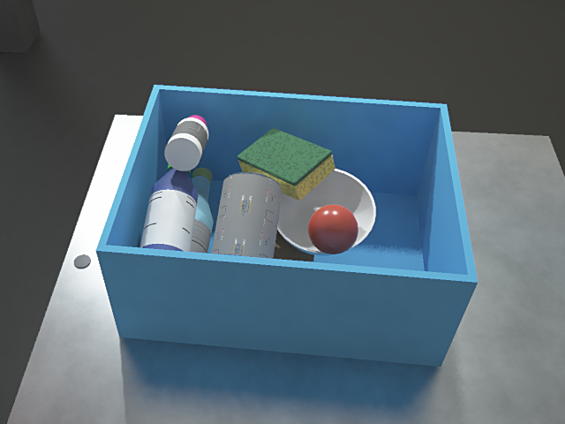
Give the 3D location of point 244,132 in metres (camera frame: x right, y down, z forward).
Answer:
(-0.055, -0.115, 0.909)

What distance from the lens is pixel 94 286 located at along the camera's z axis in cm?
83.9

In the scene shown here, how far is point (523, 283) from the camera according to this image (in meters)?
0.873

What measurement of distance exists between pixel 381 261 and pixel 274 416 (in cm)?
27.3

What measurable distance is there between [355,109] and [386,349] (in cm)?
32.3

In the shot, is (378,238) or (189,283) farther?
(378,238)

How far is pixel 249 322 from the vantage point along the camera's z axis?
2.433ft

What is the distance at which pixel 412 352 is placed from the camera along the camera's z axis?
76.2 centimetres

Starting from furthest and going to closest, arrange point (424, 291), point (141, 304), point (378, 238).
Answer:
point (378, 238) > point (141, 304) > point (424, 291)

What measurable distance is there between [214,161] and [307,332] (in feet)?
1.081

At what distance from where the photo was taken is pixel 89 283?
841mm

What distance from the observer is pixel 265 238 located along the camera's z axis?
735 mm

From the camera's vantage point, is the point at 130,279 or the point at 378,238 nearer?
the point at 130,279

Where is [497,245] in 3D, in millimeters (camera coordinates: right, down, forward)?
(308, 47, 919)

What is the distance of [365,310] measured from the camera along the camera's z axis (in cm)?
70.6

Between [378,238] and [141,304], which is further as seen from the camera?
[378,238]

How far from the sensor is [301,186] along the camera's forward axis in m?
0.785

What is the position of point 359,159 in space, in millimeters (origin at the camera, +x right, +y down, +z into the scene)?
(113, -77, 932)

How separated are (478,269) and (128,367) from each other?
1.597 feet

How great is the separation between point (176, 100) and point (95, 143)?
139.5 cm

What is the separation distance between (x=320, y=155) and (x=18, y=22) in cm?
207.8

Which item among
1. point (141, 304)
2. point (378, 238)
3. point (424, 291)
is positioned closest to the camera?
point (424, 291)

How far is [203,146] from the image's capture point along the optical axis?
2.637 feet
